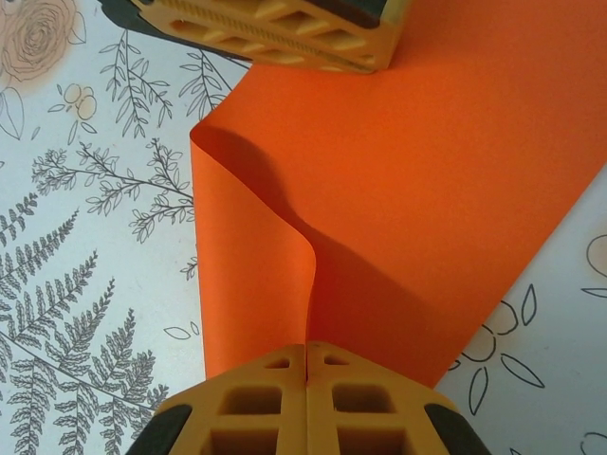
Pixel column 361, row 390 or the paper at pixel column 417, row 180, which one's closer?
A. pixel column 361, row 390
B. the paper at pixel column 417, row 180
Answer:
A
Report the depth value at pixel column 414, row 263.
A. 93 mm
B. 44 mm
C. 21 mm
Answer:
A
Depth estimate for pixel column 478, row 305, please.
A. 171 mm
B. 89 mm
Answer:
B
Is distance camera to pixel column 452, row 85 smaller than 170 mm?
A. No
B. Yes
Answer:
B
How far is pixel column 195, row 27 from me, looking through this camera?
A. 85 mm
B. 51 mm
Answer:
A
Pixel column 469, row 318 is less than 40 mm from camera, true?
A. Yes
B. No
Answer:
B
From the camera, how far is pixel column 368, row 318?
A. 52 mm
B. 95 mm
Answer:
B
